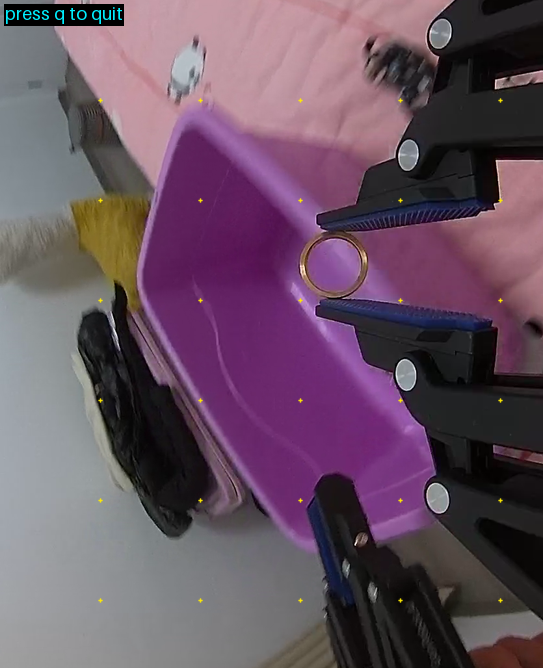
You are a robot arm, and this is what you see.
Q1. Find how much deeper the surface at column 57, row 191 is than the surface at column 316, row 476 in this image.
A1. 1522 millimeters

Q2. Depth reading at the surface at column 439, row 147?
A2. 67 millimeters

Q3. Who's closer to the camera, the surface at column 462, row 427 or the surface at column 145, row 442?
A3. The surface at column 462, row 427

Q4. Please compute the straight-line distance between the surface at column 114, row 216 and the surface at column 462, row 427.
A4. 1653 millimeters

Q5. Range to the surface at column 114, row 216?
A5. 1494 millimeters

